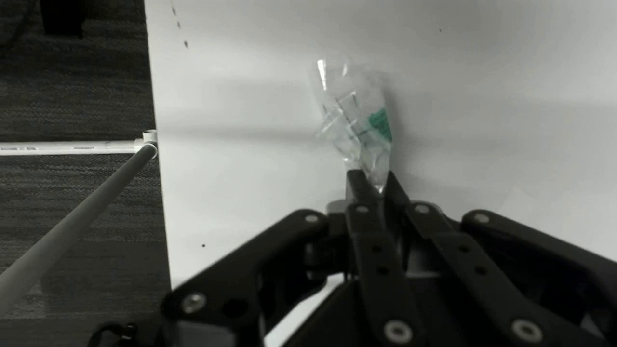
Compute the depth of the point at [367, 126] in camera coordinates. Depth: 16.4 centimeters.
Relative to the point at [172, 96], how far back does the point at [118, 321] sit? Looks like 92.4 centimeters.
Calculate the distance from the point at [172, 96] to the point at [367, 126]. Somewhere around 8.7 centimeters.
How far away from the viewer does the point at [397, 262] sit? It's about 9.2 centimeters away.
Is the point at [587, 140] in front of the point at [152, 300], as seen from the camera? yes
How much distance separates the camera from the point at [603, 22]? Looks like 16.6 centimeters.
